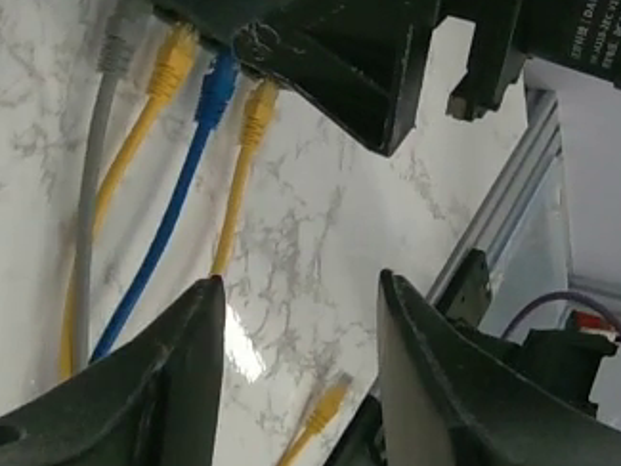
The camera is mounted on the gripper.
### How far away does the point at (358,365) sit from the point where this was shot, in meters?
about 0.528 meters

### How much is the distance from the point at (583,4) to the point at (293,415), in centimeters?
about 32.1 centimeters

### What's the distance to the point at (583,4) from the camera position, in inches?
about 8.8 inches

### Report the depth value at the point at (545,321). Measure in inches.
about 34.0 inches

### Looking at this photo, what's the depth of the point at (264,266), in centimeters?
about 41.1 centimeters

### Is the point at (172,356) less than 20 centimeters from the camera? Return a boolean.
true

